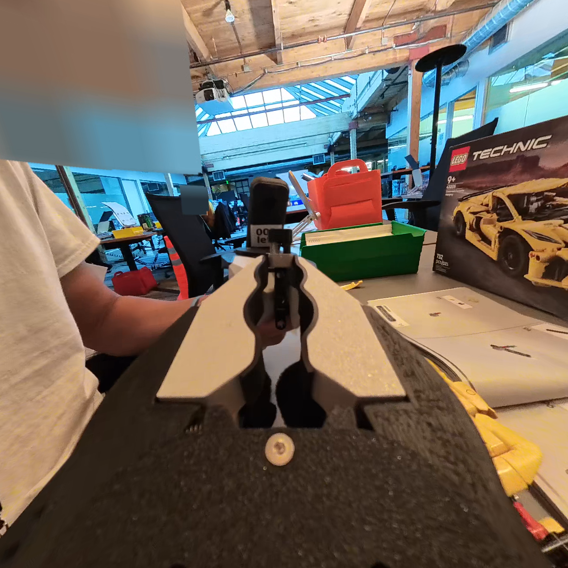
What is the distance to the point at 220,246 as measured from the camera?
4.757 metres

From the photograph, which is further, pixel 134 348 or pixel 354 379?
pixel 134 348

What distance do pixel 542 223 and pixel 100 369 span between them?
2.419 ft

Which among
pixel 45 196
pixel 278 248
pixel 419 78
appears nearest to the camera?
pixel 278 248

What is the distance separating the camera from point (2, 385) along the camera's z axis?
22.0 cm

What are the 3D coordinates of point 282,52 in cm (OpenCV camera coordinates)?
(-3.1, -394.1, 408.9)

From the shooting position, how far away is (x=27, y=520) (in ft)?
0.575

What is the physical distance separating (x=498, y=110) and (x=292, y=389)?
21.414 feet

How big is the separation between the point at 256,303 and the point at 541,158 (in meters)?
0.477

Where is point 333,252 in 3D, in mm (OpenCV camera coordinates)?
(115, -73, 561)

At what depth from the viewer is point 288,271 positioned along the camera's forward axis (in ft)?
0.483

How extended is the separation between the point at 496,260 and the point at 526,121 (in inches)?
220.50

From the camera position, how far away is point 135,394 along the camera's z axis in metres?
0.064

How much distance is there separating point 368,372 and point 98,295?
454 millimetres

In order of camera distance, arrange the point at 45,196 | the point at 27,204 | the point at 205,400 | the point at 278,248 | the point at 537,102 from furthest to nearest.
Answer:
the point at 537,102 > the point at 45,196 > the point at 27,204 > the point at 278,248 > the point at 205,400

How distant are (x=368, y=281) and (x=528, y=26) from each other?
593.3cm

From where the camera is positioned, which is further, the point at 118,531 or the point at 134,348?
the point at 134,348

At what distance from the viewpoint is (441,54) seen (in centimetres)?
216.8

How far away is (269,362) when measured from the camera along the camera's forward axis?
13.36 inches

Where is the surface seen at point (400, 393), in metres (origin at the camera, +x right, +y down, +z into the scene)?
(0.031, 0.029, 0.064)

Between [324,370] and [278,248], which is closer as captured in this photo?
[324,370]

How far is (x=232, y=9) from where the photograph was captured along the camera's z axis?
10.902 feet

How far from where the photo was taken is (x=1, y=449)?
212 millimetres
